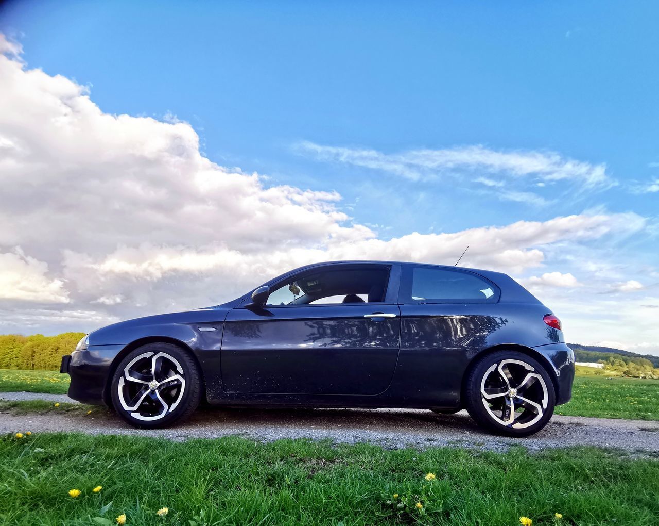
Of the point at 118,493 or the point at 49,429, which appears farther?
the point at 49,429

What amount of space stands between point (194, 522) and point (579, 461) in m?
2.20

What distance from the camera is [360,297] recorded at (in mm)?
4309

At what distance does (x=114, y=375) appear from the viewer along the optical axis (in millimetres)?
3924

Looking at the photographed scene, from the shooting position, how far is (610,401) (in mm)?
9234

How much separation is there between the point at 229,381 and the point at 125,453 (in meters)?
1.38

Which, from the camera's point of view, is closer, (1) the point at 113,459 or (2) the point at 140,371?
(1) the point at 113,459

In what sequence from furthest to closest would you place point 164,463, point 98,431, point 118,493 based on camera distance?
1. point 98,431
2. point 164,463
3. point 118,493

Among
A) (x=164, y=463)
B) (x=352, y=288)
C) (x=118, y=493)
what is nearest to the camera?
(x=118, y=493)

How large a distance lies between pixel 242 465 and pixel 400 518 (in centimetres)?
93

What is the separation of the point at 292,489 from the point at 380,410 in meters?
3.49

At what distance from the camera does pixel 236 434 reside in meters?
3.45

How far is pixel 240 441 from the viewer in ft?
9.43

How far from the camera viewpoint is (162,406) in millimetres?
3836

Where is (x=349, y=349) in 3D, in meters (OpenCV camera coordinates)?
(0.18, 0.77, 3.87)

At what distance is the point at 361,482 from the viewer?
6.87 feet

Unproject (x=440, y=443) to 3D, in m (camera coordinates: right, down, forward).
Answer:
(0.85, 1.38, 3.31)

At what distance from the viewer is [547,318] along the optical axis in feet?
13.5

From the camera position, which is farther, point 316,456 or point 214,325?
point 214,325

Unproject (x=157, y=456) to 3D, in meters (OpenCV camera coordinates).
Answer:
(-0.99, 1.11, 2.49)

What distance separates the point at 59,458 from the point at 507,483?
7.91ft

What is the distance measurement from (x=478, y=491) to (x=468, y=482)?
165 millimetres

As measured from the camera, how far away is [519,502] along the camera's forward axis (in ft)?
6.47
